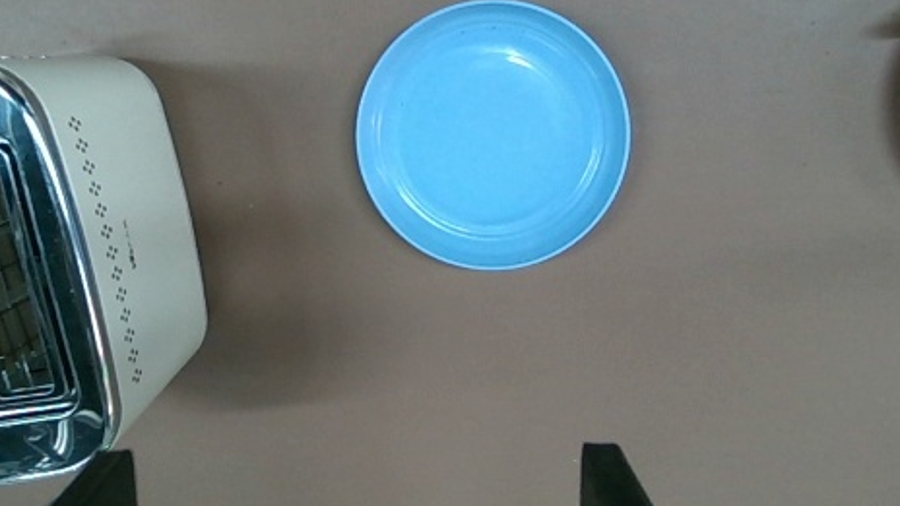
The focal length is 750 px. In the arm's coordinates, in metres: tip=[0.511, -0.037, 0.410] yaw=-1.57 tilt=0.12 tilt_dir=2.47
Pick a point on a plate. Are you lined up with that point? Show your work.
Plate: pixel (493, 111)
Where the gripper would land: (439, 161)
Gap right in the image ≈ 0.041 m
Gap up in the image ≈ 0.037 m
Image right, in the arm's axes = (cos(yaw), sin(yaw)) = (cos(-1.57), sin(-1.57)) = (0.001, -1.000)
Image up, in the arm's axes = (-sin(yaw), cos(yaw)) = (1.000, 0.001)
Move = gap right * image right + gap up * image up = 0.041 * (0.001, -1.000) + 0.037 * (1.000, 0.001) = (0.037, -0.041) m
Goal = tip + move = (0.511, -0.037) + (0.037, -0.041) = (0.548, -0.078) m
Distance to move = sqrt(0.037^2 + (-0.041)^2) = 0.055 m
Lined up (within 0.02 m)? 0.055 >= 0.02, so no
